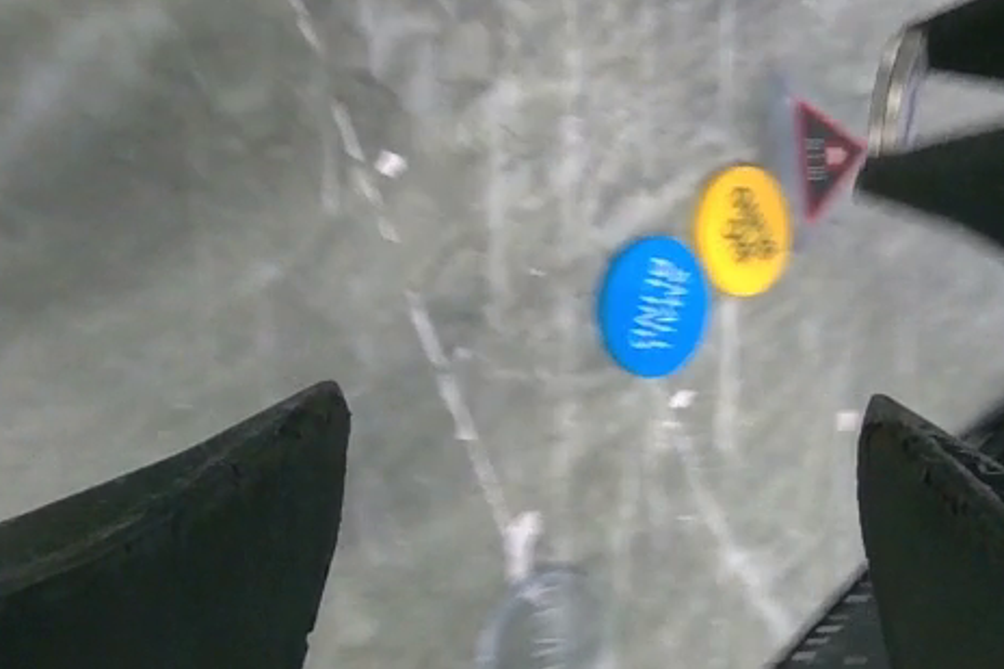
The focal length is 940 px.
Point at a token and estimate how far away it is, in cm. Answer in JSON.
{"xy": [741, 217], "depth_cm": 35.9}
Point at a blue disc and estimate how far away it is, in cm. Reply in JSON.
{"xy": [652, 302], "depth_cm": 33.0}
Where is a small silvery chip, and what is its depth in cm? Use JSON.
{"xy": [537, 644], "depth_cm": 31.3}
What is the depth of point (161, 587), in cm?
9.0
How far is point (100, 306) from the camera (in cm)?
21.9
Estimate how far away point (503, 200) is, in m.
0.29
